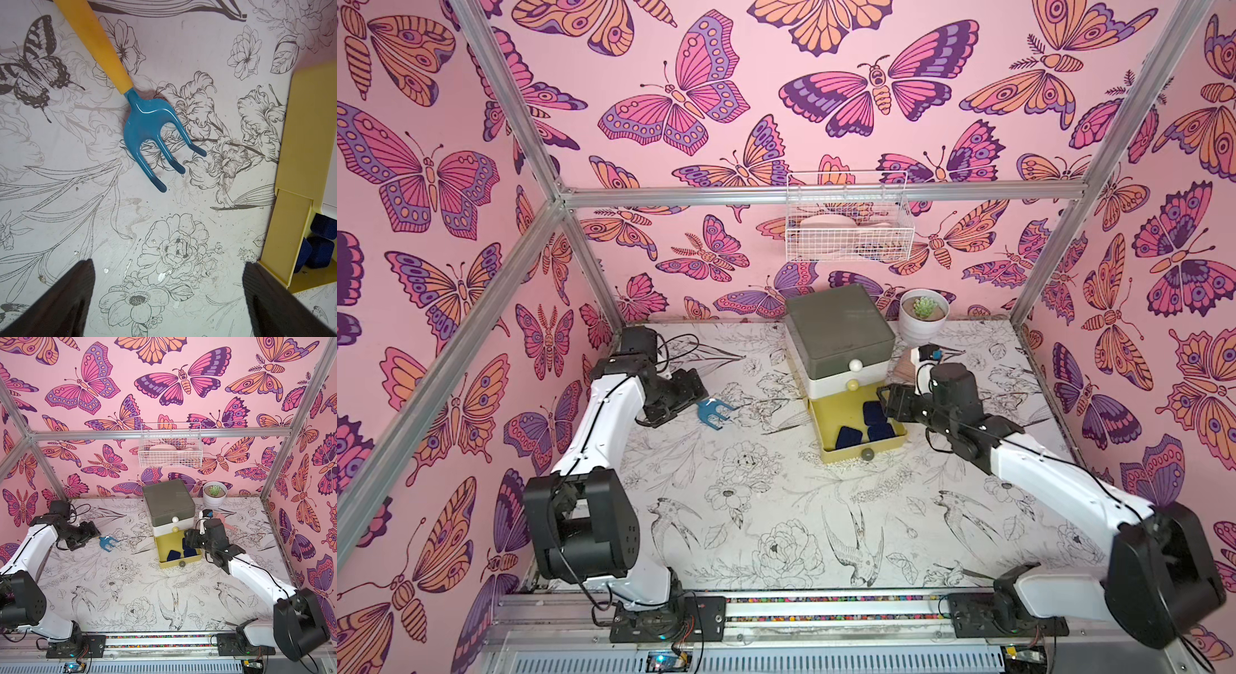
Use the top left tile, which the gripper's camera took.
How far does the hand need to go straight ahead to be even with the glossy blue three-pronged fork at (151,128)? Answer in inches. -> 6.1 in
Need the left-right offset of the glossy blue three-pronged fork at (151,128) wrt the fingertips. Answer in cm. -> Left 2.2 cm
